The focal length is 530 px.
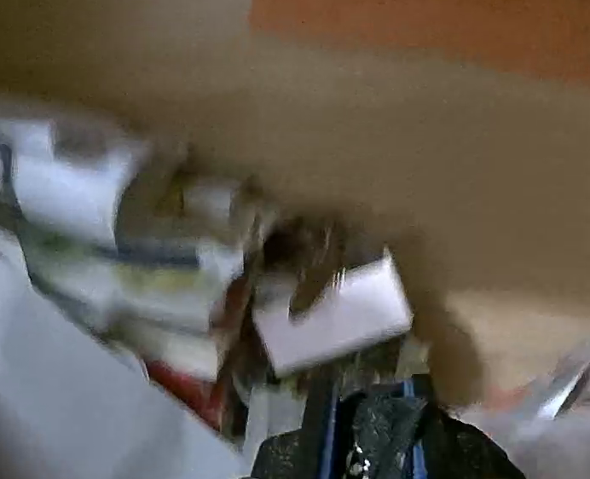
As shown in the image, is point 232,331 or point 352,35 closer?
point 232,331

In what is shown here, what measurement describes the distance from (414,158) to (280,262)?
9.6 centimetres

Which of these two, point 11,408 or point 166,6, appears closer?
point 11,408

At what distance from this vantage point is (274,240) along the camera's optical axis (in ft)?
0.89

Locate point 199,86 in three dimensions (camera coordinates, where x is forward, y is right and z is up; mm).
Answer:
(276, -54, 83)

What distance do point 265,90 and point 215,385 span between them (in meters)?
0.15

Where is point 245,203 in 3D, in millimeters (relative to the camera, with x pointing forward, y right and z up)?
(272, -26, 19)

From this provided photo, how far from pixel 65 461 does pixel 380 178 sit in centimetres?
21.7

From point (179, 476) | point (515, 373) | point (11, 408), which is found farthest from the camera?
point (515, 373)

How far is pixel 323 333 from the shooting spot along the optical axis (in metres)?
0.25

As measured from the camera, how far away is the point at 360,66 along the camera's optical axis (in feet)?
0.86

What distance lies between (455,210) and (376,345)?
0.300ft

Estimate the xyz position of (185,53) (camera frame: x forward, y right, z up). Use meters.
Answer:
(0.268, -0.061, 0.100)

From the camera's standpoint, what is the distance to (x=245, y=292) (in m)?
0.24

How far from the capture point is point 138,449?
0.21 meters

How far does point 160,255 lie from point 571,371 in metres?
0.27

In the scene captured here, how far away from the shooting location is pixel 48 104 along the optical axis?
28.5 cm

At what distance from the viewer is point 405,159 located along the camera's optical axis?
0.28 meters

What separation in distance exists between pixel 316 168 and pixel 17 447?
0.683 ft

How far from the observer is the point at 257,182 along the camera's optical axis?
0.30m

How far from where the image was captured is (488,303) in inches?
12.73

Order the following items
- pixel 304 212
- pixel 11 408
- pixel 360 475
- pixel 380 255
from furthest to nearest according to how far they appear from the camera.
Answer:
pixel 304 212
pixel 380 255
pixel 11 408
pixel 360 475
